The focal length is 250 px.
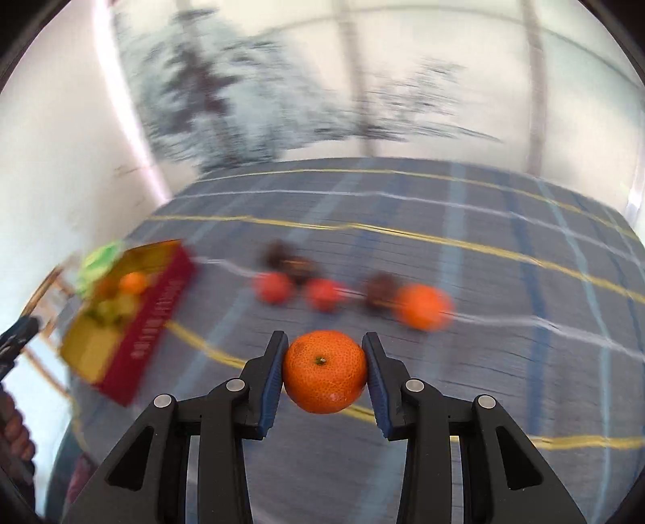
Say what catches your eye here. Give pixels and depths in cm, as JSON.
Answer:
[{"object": "tin", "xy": [152, 309], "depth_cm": 24.2}, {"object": "mandarin", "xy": [324, 371], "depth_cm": 9.2}, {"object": "cloth", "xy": [464, 225], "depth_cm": 29.8}]

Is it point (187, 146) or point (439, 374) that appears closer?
point (439, 374)

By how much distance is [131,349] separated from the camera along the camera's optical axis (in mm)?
202

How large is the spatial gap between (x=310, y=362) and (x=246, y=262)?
9.96 inches

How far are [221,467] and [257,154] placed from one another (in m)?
0.887

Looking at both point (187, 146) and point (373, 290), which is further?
point (187, 146)

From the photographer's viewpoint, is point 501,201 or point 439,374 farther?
point 501,201

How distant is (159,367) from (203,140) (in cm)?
86.6

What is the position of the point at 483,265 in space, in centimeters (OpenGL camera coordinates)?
(18.2, 0.8, -24.1)

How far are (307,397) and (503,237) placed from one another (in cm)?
32.0

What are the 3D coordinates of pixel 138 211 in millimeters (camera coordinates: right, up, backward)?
(-920, 306, -962)

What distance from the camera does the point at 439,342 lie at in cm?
19.0

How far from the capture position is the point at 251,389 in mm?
76

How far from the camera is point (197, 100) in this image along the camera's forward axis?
64.4 cm

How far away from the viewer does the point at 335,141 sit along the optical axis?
67.1 cm

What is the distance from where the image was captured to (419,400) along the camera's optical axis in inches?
2.63

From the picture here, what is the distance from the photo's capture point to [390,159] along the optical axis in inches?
20.59

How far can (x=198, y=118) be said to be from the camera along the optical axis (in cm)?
70.1
